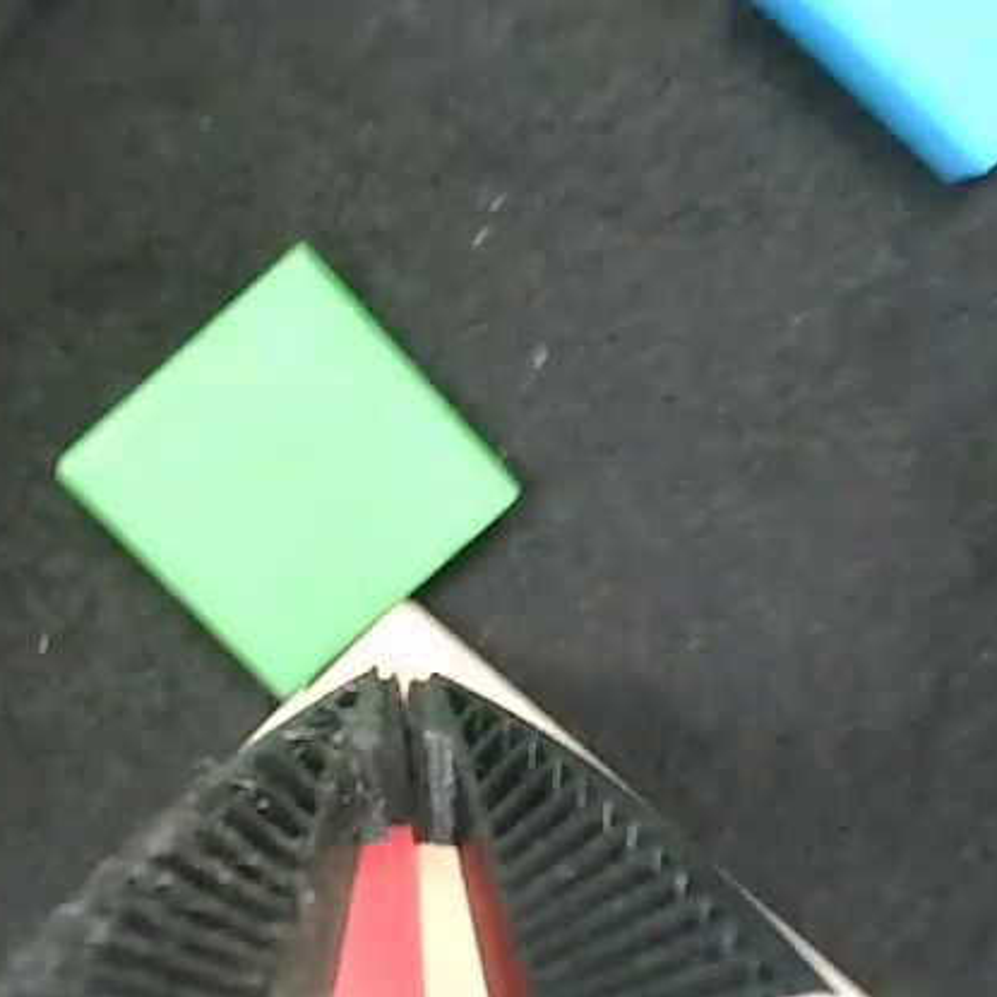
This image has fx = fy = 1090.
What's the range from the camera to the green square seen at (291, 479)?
Looks like 124 millimeters.
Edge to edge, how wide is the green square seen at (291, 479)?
I'd say 38 millimeters.
